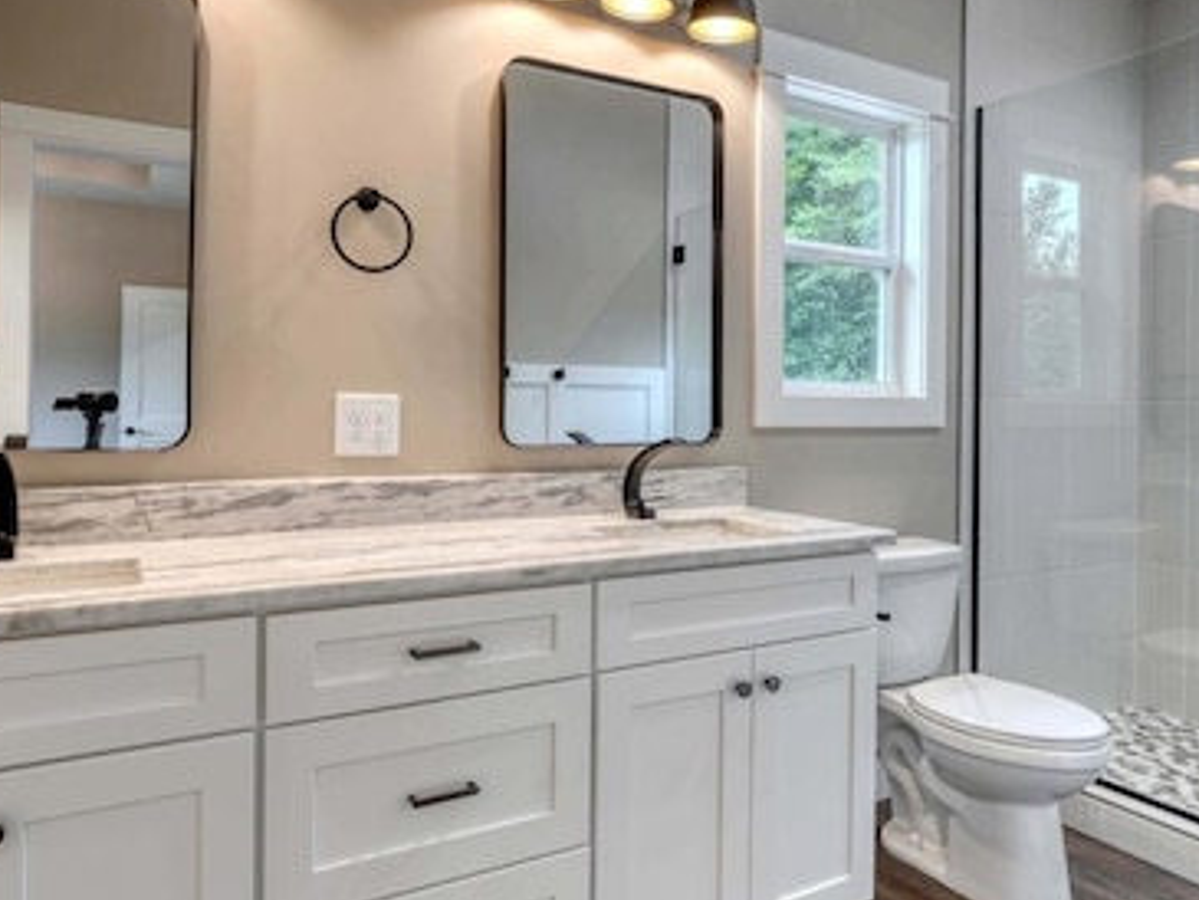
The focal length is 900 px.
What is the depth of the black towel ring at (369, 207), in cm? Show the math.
Endpoints: (371, 185), (371, 275)
Physical span ≈ 18.7 cm
Span in the image = 275 − 185 = 90 px
Distance = focal length × physical span ÷ span in the image = 900 × 18.7 ÷ 90 = 187.0 cm
